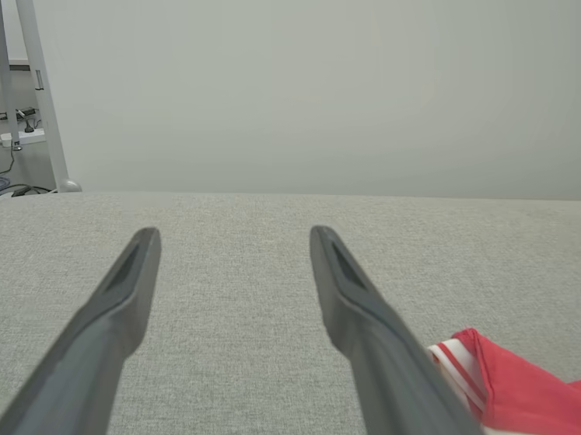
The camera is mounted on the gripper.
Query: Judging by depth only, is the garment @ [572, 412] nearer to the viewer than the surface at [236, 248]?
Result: Yes
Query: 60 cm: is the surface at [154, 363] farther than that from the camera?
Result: No
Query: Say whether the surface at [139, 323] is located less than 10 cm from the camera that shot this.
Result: Yes
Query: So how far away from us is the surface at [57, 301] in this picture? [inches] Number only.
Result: 10.8
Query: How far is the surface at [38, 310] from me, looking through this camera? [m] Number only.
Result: 0.266
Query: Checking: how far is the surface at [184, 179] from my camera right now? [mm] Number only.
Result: 712
